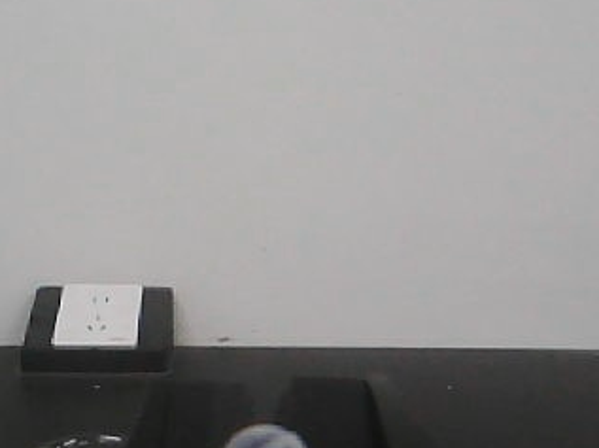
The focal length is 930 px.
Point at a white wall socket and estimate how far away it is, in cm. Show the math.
Location: (101, 314)
Endpoints: (58, 314), (139, 316)
Size in pixels = sqrt((139 - 58)**2 + (316 - 314)**2) = 81 px
Real size ~ 8.4 cm
Depth = focal length * real size / size in pixels = 930 * 8.4 / 81 = 96.4 cm
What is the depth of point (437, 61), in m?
0.974
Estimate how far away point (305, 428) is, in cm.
10.8
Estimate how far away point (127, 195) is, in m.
0.991
